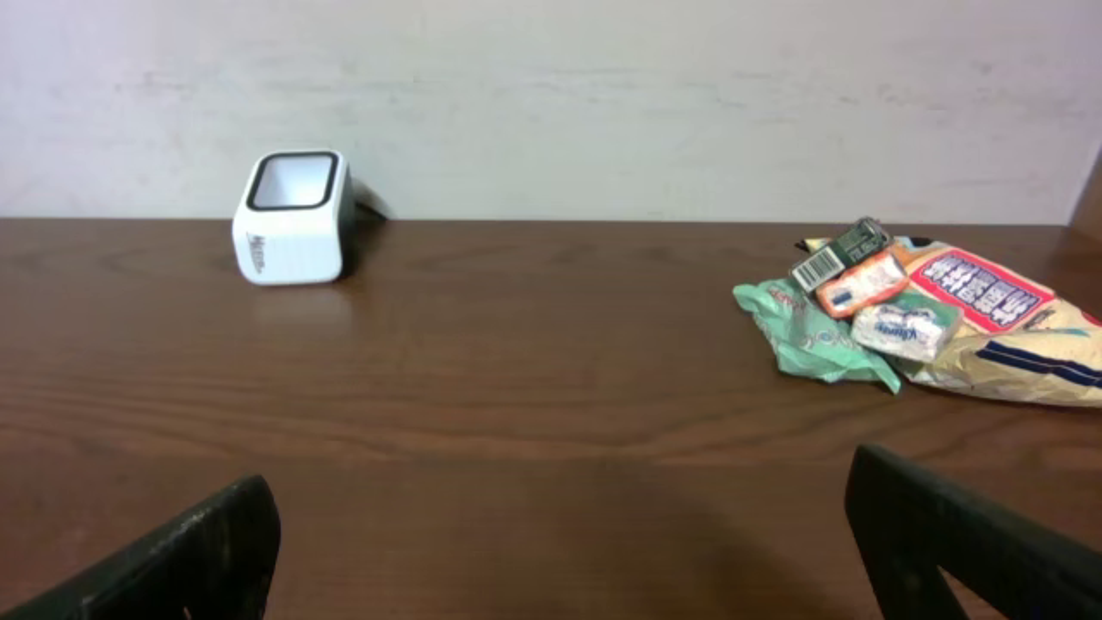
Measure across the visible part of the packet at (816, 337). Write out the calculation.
Real size ≈ 4.7 cm
Edge pixels: (789, 372), (832, 318)
Size in the image = √((832 − 789)² + (372 − 318)²) = 69 px
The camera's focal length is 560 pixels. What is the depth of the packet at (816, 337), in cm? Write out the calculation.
Distance = focal length × real size / size in the image = 560 × 4.7 / 69 = 38.1 cm
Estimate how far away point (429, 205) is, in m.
0.607
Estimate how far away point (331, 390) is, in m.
0.373
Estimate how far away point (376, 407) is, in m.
0.359
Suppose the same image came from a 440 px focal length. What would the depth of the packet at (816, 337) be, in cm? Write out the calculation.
Distance = focal length × real size / size in the image = 440 × 4.7 / 69 = 30.0 cm
